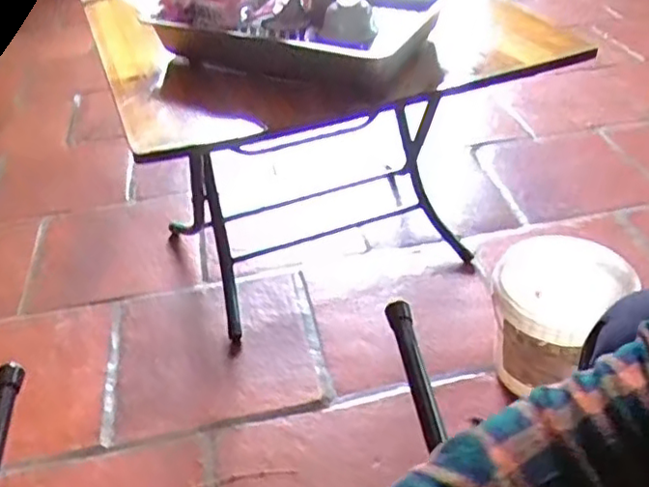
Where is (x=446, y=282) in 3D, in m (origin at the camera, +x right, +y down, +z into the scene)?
(0.239, 0.077, 1.258)

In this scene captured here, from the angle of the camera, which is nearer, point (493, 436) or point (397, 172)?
point (493, 436)

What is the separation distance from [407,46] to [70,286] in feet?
2.814

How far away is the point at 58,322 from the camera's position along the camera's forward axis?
3.970 ft

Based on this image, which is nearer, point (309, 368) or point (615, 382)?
point (615, 382)

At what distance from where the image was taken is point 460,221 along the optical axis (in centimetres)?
140.0

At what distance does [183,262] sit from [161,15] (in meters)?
0.558

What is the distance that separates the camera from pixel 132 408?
41.19 inches

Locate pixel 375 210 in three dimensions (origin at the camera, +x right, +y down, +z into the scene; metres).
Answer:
(0.121, -0.079, 1.526)

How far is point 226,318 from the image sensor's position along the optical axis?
1146mm

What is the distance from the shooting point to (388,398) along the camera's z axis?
1.014 m

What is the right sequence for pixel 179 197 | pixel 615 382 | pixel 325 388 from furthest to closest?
pixel 179 197 → pixel 325 388 → pixel 615 382

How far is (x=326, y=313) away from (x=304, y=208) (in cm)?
37.0

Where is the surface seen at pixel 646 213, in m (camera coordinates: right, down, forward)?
(0.767, -0.072, 1.515)

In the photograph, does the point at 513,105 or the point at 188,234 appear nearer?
the point at 188,234

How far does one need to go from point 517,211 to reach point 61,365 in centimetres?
98.6

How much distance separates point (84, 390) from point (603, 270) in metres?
0.865

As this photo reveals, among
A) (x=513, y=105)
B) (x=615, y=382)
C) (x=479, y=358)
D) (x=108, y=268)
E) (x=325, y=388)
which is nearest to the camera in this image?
(x=615, y=382)

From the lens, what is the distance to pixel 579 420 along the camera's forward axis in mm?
240

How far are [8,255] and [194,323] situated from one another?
0.518m

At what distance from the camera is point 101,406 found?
1051 millimetres

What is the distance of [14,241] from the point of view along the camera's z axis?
1440mm

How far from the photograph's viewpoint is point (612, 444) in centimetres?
23.3
